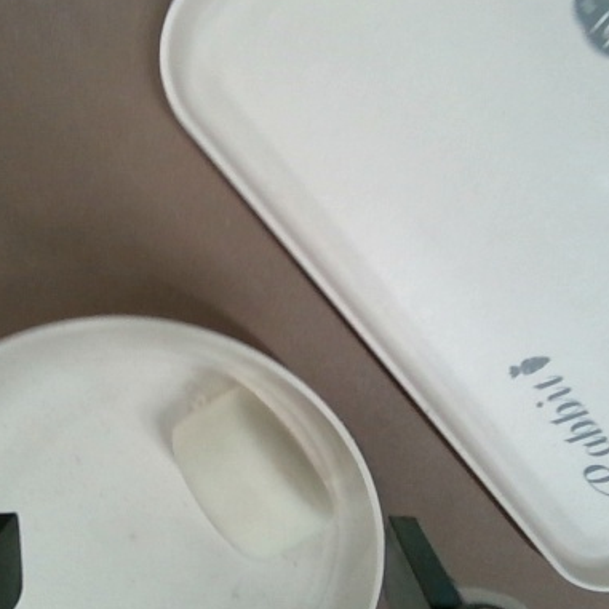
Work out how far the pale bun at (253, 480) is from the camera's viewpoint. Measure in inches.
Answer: 9.0 inches, roughly.
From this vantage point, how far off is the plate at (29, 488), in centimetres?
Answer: It's roughly 24.7 centimetres from the lens.
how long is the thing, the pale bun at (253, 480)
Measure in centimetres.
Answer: around 6.2 centimetres
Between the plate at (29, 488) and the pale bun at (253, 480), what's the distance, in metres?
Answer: Around 0.091 metres, point to point.
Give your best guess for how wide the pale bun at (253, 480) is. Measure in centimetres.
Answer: About 4.4 centimetres, judging by the image.
